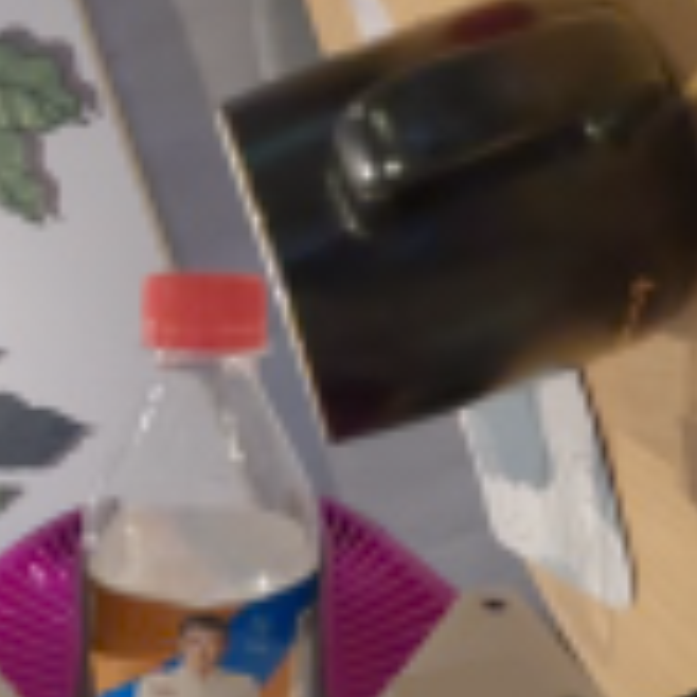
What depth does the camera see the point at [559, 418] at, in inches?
About 11.6 in from the camera.
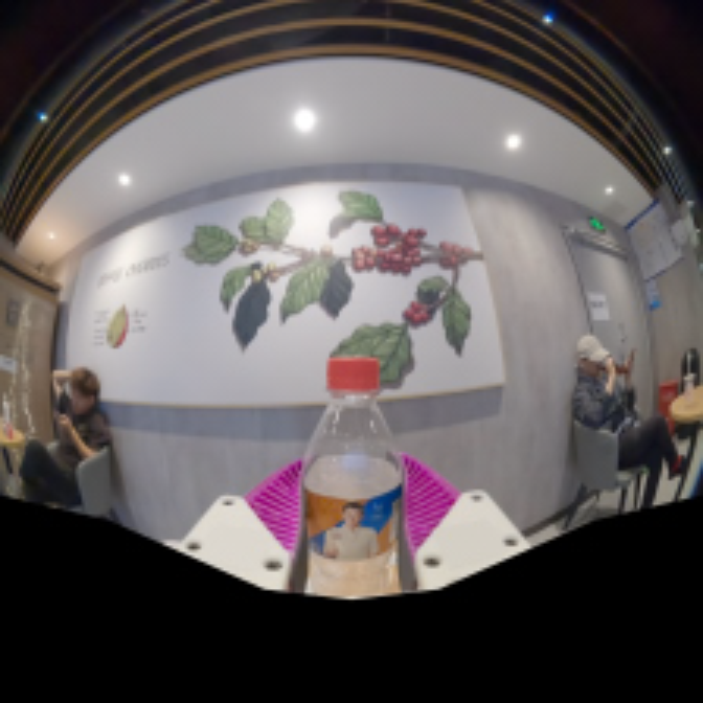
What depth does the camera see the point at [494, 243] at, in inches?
About 56.8 in from the camera.
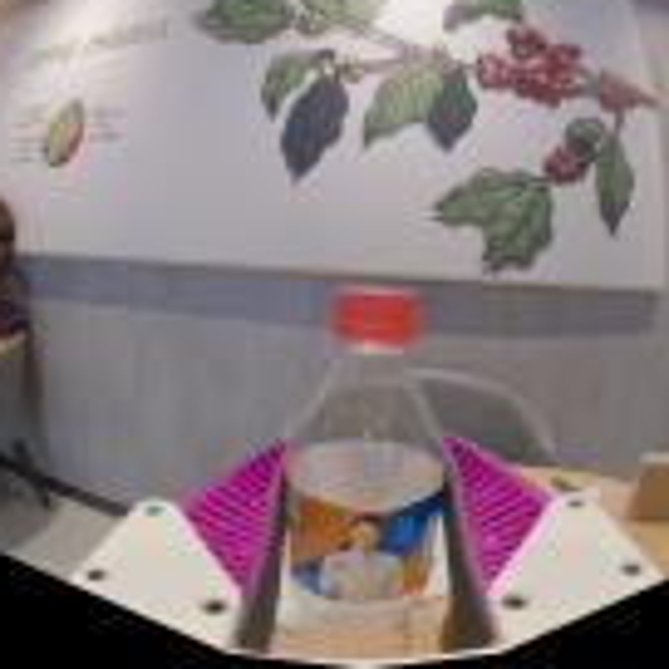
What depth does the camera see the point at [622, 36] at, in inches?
About 41.8 in from the camera.
